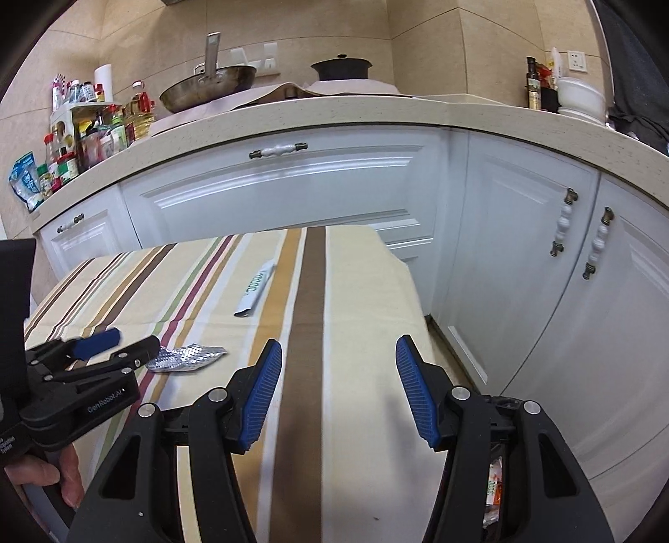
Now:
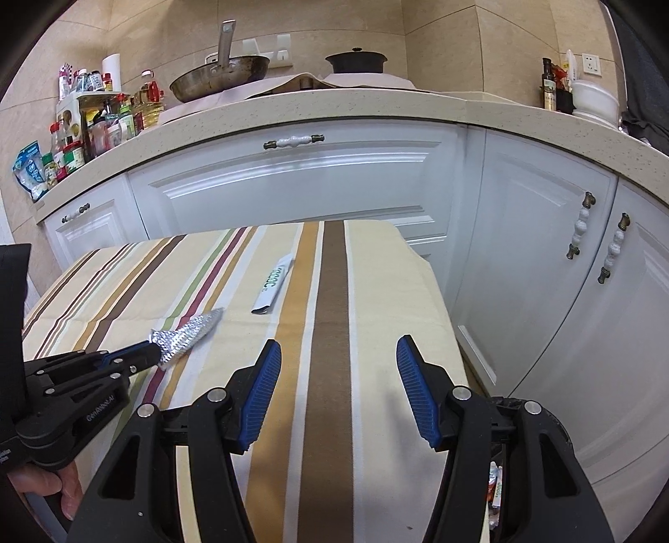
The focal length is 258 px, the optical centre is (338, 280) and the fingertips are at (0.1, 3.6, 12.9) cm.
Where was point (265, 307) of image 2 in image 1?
[246, 310]
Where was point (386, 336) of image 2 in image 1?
[361, 336]
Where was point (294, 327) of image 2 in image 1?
[274, 328]
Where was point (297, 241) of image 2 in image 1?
[280, 247]
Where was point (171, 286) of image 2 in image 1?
[162, 292]
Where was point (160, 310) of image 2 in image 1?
[151, 315]
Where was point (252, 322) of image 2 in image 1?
[234, 324]
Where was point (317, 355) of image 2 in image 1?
[294, 355]
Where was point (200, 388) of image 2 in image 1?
[188, 389]
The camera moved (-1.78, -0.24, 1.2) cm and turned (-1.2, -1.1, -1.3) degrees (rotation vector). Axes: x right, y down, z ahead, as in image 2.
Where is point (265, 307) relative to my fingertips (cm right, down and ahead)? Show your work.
In image 1: (246, 310)
Lens distortion: too large to triangulate
Depth ~ 23.2 cm
Right of the camera ~ -6.8 cm
Down from the camera ~ 2.5 cm
From the fingertips = (right, down, depth) - fingertips = (-6.8, 2.5, 23.2) - (0.1, 3.6, 12.9) = (-6.9, -1.1, 10.3) cm
Between the fingers? no
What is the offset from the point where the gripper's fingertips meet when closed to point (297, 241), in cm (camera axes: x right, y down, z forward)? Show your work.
In image 1: (280, 247)
Lens distortion: too large to triangulate
Depth ~ 34.5 cm
Right of the camera = (x - centre x) * depth / focal length = (297 - 338) * 34.5 / 258 = -5.5 cm
Down from the camera = (y - centre y) * depth / focal length = (241 - 280) * 34.5 / 258 = -5.2 cm
From the fingertips = (right, down, depth) - fingertips = (-5.5, -5.2, 34.5) - (0.1, 3.6, 12.9) = (-5.6, -8.8, 21.6) cm
Between the fingers? no
